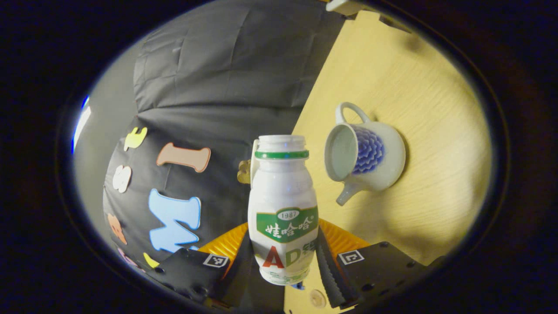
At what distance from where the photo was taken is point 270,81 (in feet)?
2.097

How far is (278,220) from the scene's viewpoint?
8.8 cm

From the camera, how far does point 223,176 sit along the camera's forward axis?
611 millimetres

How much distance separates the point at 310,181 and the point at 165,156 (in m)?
0.810

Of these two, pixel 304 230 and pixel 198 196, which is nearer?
pixel 304 230

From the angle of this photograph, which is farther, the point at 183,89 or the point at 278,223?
the point at 183,89

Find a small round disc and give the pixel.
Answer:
[317,298]

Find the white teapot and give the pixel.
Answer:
[363, 152]

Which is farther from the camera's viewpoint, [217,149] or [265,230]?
[217,149]

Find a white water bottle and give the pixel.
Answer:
[282,205]

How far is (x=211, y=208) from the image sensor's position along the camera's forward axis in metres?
0.505

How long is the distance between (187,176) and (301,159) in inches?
25.74

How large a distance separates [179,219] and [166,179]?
0.236 meters

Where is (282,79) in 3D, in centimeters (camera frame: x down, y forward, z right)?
(-47.9, 62.6, 0.1)

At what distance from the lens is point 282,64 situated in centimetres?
55.9

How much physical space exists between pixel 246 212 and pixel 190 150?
0.474 m

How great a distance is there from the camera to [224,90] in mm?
672

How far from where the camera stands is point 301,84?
2.130ft

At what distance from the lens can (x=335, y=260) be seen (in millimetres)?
66

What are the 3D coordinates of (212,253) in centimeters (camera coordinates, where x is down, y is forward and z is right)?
(8.0, 7.3, -5.3)
